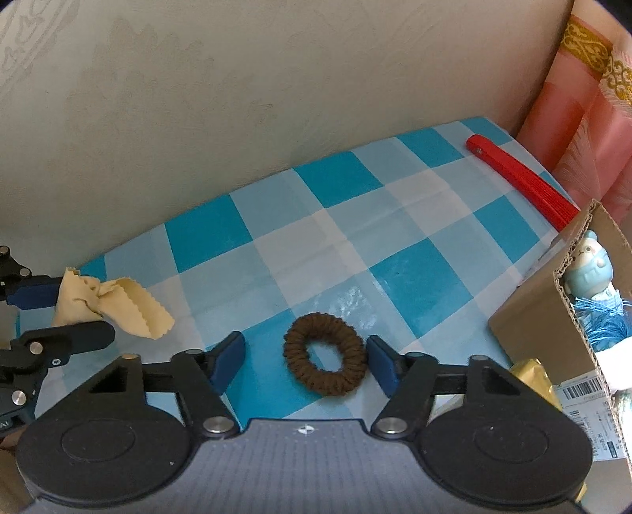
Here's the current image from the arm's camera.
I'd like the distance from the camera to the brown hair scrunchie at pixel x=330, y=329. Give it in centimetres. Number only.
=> 15.5
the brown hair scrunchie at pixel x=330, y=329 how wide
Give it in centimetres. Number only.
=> 4.7
